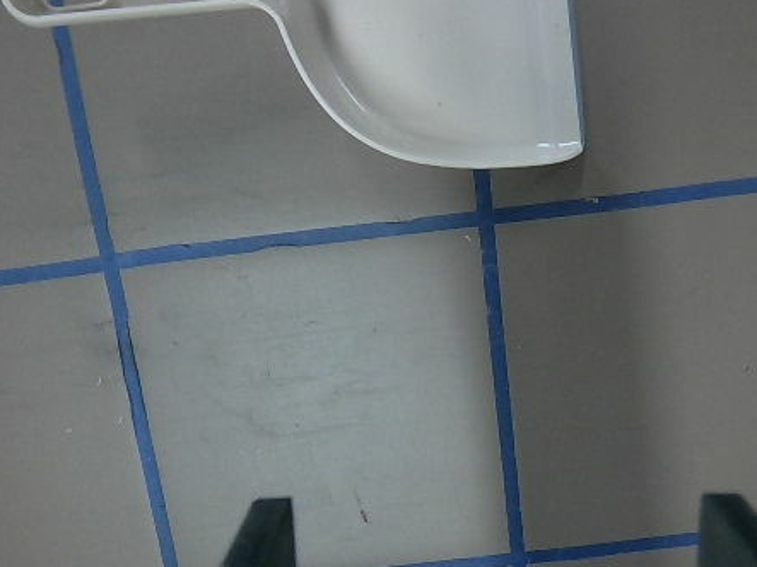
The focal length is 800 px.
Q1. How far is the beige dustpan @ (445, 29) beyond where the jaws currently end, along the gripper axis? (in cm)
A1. approximately 34.7 cm

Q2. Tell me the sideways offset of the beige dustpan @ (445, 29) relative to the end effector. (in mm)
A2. left 17 mm

